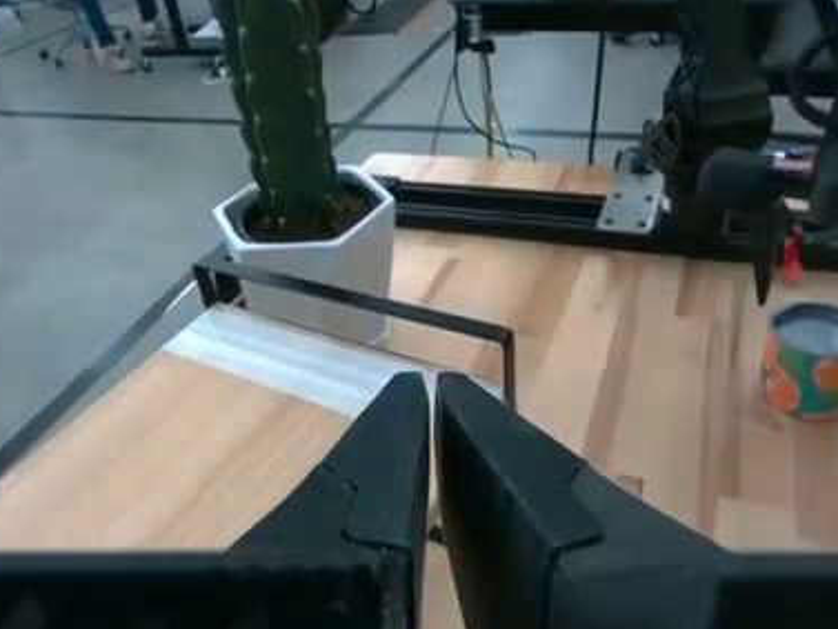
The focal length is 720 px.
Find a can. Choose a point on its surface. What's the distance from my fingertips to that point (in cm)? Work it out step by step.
Where the fingertips would meet: pixel (431, 404), depth ~ 11.0 cm
Can: pixel (819, 345), depth ~ 47.3 cm
Ahead = object depth - fingertip depth = 47.3 - 11.0 = 36.3 cm
Right of the fingertips ~ 29.1 cm
Down from the fingertips ~ 2.6 cm
Straight-line distance = sqrt(ahead**2 + right**2 + down**2) = sqrt(36.3**2 + 29.1**2 + 2.6**2) = 46.6 cm
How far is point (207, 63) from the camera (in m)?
4.63
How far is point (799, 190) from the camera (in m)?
0.46
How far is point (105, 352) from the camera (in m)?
2.18
